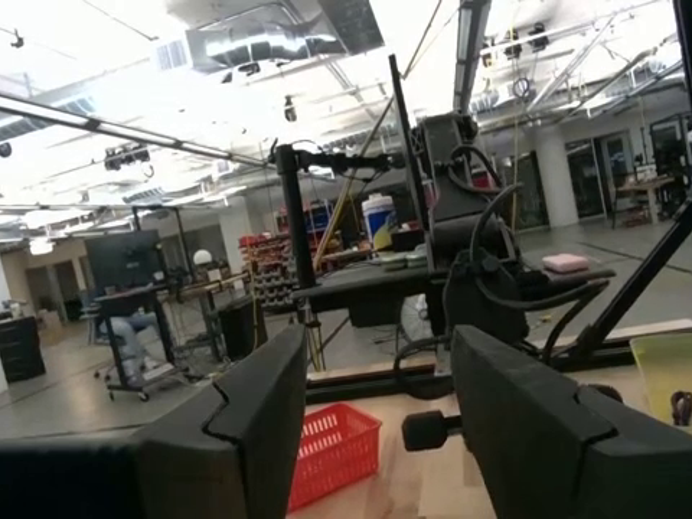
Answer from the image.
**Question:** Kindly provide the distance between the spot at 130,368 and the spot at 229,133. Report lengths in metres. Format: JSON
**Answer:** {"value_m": 2.329}

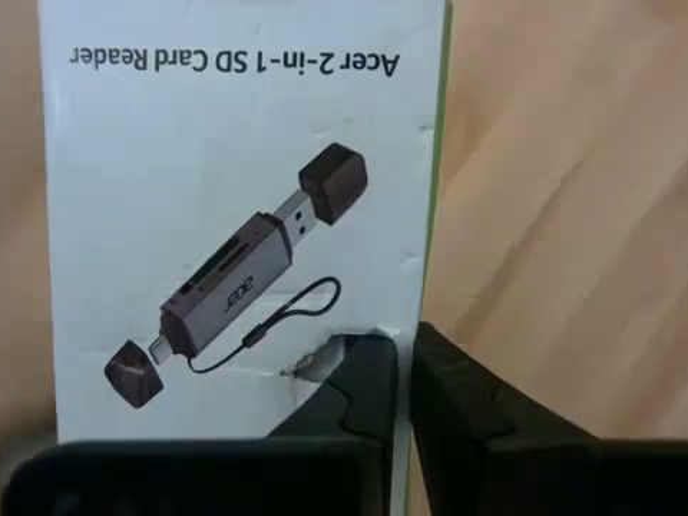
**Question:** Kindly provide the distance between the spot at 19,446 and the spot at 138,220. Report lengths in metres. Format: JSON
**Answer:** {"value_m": 0.160}

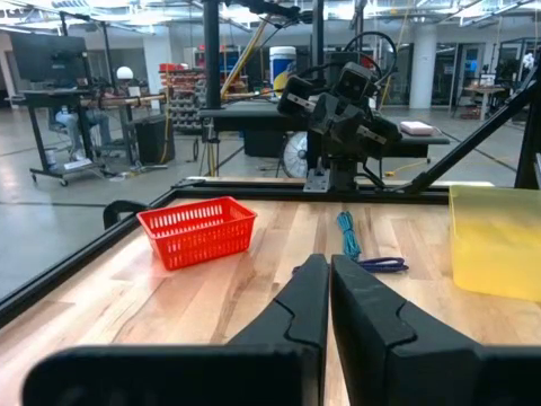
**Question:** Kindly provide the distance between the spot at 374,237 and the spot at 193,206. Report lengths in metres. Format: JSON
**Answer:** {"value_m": 0.294}

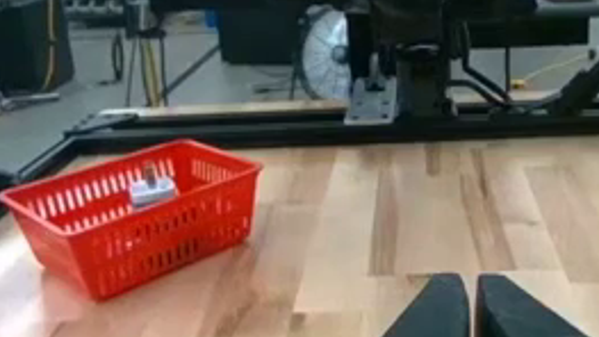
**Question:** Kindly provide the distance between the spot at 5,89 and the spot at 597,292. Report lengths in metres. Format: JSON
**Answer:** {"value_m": 3.514}

